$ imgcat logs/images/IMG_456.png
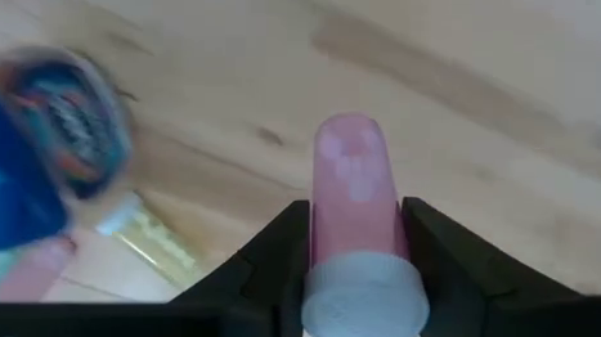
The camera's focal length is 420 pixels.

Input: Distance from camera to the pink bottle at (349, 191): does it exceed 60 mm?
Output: yes
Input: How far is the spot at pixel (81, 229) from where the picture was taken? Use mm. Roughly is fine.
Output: 257 mm or so.
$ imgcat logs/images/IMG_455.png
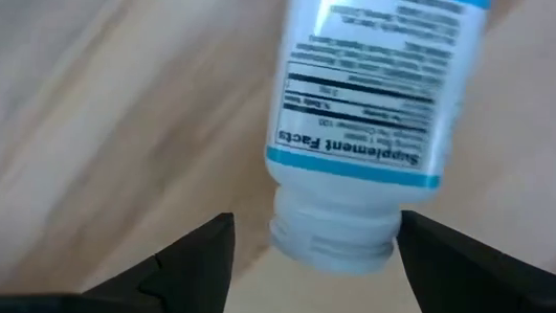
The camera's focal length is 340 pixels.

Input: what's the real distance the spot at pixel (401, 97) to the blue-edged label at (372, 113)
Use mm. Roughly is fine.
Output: It's about 8 mm.
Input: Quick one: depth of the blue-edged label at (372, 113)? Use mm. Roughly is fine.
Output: Depth: 83 mm.
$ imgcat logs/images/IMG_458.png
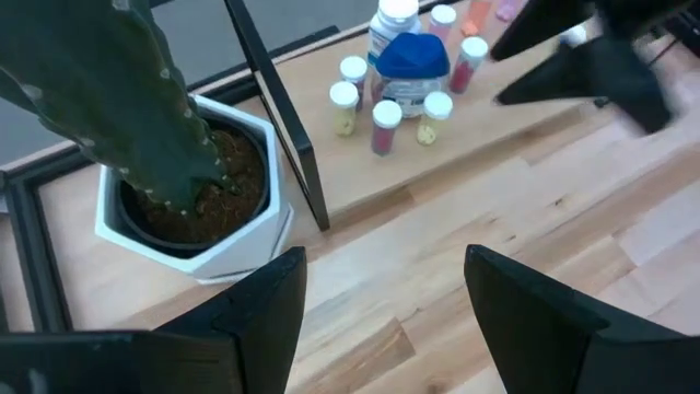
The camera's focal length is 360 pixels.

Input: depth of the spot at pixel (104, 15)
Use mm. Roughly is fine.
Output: Maybe 108 mm.
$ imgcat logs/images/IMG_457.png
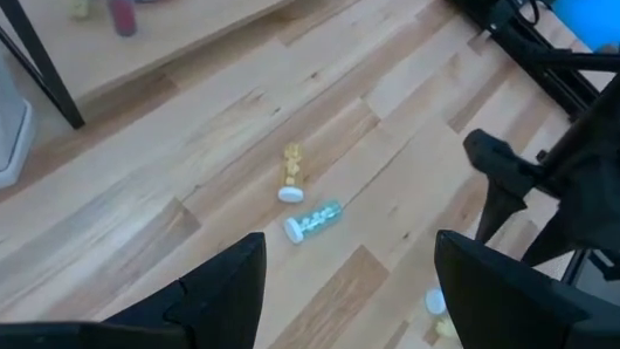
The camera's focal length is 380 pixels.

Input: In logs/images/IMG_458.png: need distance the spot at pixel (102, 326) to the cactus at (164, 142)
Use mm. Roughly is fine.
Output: Approximately 280 mm.
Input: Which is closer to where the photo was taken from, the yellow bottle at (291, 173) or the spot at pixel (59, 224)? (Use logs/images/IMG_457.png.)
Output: the spot at pixel (59, 224)
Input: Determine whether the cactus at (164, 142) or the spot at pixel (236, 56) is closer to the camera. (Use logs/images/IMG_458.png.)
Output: That's the cactus at (164, 142).
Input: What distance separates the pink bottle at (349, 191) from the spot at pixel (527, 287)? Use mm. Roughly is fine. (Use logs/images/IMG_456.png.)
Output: Roughly 47 mm.
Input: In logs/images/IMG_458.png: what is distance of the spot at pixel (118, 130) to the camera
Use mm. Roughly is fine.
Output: About 146 mm.
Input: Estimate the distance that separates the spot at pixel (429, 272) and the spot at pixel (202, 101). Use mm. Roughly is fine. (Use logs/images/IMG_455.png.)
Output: About 91 mm apart.
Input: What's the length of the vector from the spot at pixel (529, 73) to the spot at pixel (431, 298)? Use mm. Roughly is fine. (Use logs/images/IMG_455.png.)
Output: 90 mm or so.
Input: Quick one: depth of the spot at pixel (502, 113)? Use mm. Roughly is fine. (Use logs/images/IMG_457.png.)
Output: Somewhere near 578 mm.
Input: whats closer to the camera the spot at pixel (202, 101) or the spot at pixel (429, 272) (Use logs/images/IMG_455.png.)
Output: The spot at pixel (429, 272), it seems.
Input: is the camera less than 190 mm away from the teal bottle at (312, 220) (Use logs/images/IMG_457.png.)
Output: no
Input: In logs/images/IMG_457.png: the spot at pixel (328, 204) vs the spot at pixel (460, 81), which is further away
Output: The spot at pixel (460, 81) is deeper.
